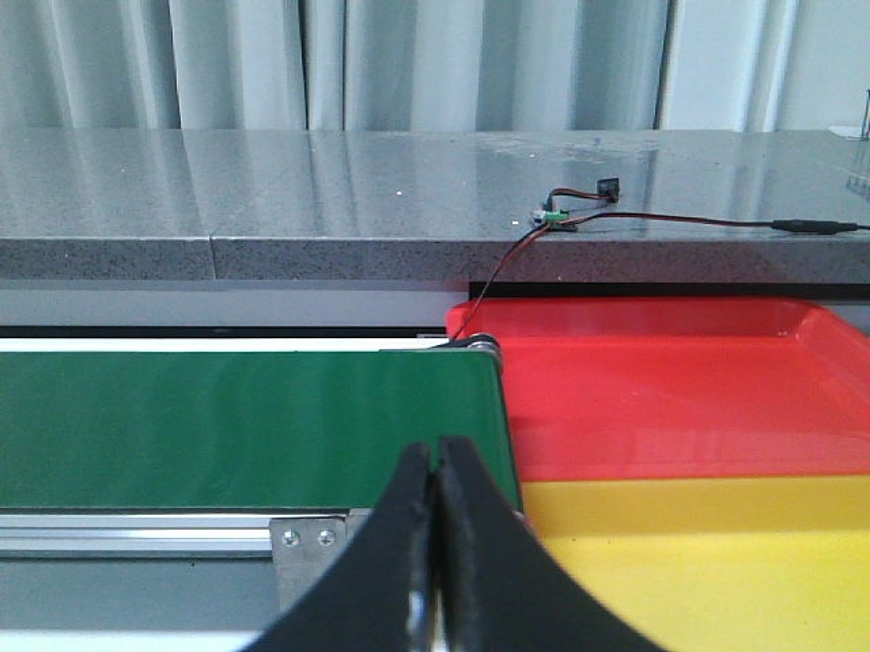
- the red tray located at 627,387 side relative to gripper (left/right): right
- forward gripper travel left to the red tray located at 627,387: 36.4 centimetres
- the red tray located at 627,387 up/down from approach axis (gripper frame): down 16.5 centimetres
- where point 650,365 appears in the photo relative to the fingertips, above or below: above
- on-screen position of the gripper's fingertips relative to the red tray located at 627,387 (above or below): below
